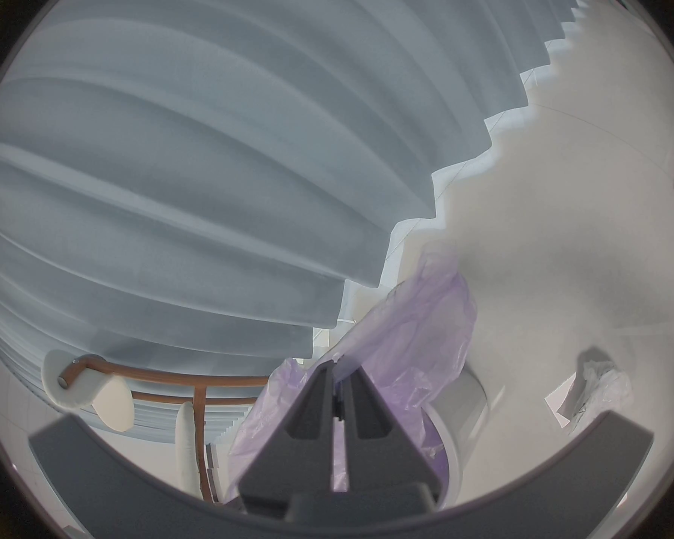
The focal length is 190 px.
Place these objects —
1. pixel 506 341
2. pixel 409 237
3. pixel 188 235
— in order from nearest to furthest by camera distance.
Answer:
pixel 506 341 < pixel 188 235 < pixel 409 237

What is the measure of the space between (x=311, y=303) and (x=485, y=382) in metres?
0.436

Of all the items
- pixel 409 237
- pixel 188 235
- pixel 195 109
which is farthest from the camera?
pixel 409 237

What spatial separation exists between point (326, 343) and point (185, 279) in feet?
1.525

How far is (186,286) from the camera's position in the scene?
0.335 meters

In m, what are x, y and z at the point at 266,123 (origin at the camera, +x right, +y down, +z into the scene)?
(-0.102, -0.206, 0.226)

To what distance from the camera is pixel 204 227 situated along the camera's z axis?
0.810 ft

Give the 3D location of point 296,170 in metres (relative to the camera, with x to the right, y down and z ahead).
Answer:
(-0.070, -0.171, 0.309)

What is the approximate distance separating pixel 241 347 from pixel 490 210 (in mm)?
706

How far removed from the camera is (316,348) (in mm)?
649

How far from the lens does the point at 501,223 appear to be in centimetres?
31.3

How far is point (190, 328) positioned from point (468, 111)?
78.8 centimetres

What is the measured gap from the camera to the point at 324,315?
546 millimetres

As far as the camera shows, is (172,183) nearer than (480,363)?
Yes

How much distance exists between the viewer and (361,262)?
1.458 ft

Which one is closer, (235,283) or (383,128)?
(383,128)

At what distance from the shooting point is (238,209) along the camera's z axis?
266mm

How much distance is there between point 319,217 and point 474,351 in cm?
39.1

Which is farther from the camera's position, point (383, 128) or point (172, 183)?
point (383, 128)

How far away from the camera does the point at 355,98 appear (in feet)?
0.743

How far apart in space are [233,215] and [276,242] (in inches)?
3.19

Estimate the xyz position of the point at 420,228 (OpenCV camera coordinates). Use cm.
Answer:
(21.5, -10.6, 47.0)

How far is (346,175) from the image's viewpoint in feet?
1.075
